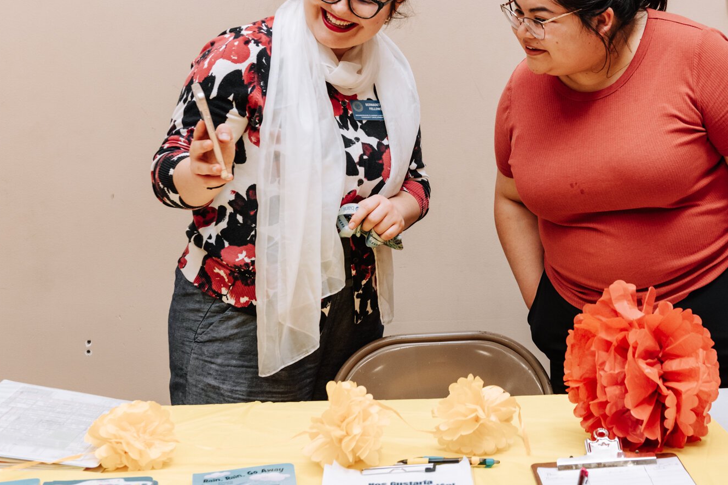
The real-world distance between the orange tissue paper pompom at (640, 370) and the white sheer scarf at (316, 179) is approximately 72 centimetres.
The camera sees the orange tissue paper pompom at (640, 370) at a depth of 149 centimetres.
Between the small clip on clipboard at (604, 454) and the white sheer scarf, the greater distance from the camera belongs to the white sheer scarf.
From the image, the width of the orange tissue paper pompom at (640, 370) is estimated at 22 centimetres.
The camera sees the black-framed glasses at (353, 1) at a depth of 191 centimetres.
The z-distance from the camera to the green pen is 155 centimetres.
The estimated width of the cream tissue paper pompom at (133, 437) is 13 centimetres.
